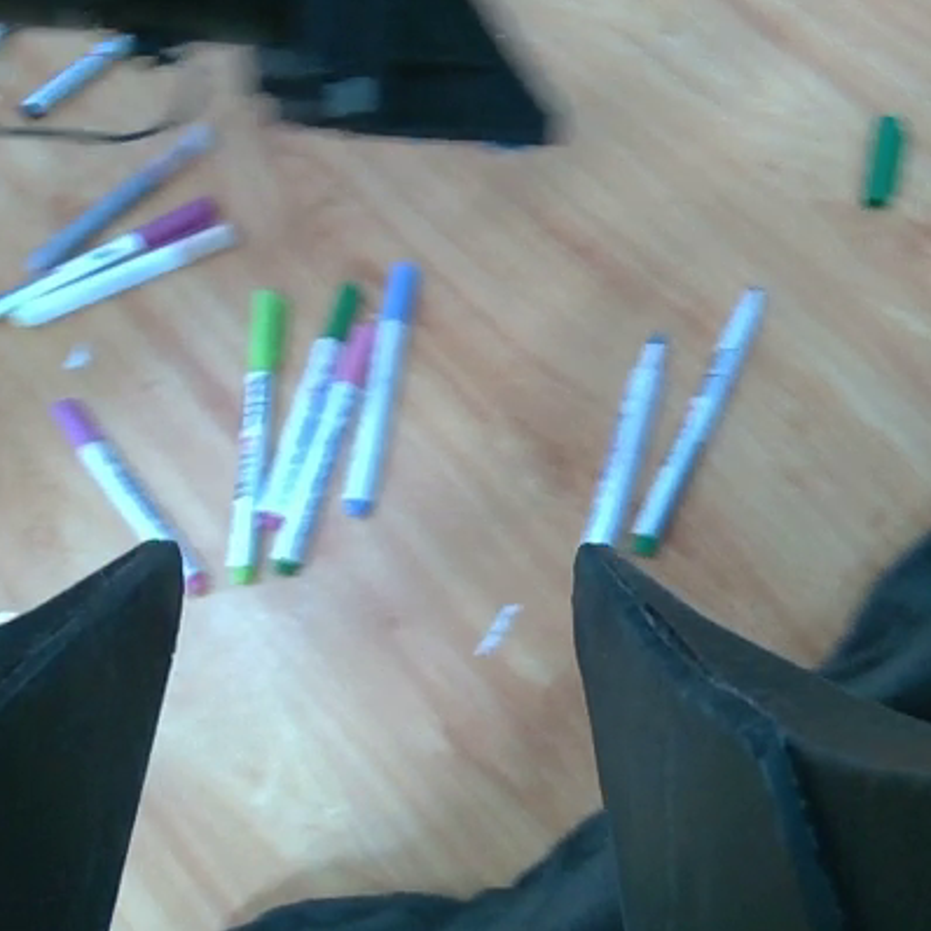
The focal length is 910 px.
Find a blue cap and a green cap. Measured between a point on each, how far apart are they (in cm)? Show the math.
Blue cap: pixel (403, 277), depth ≈ 43.6 cm
Green cap: pixel (267, 312), depth ≈ 44.3 cm
Gap across the image ≈ 6.8 cm
Depth gap = 44.3 - 43.6 = 0.7 cm
Straight-line distance = √(gap across the image² + depth gap²) = √(6.8² + 0.7²) = 6.8 cm
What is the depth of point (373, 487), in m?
0.415
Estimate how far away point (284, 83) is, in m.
0.273
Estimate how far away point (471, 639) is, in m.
0.397
